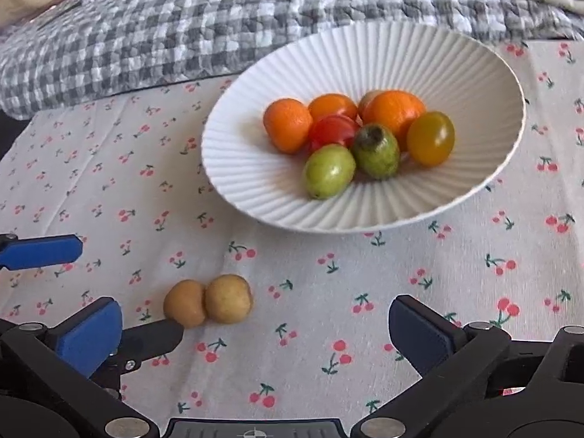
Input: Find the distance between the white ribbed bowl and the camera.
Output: 27.9 cm.
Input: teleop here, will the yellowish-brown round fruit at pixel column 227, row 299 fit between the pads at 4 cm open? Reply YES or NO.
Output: YES.
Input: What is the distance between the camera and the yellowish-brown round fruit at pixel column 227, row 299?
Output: 23.5 cm.
